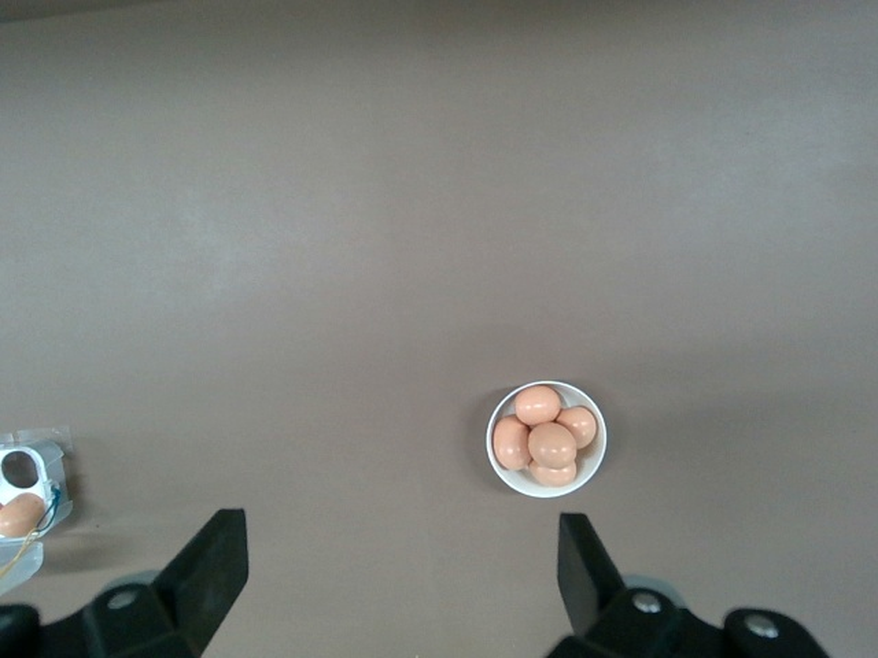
With the camera held level facing south, which way from centre lies the white bowl @ (590,458), west or east?
(a) west
(b) east
a
To set a cup down as far from the white bowl @ (590,458) as possible, which side of the image should it go on, left or right?
(a) right
(b) left
b
